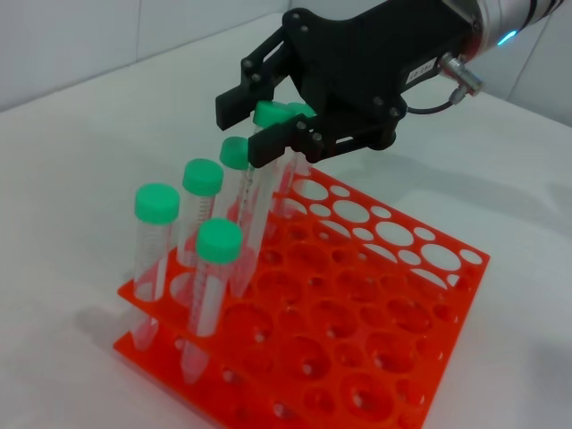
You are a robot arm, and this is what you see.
- Locate the orange-red test tube rack with one point.
= (383, 294)
- From the camera, how far is the point at (437, 405) (mm)?
= 353
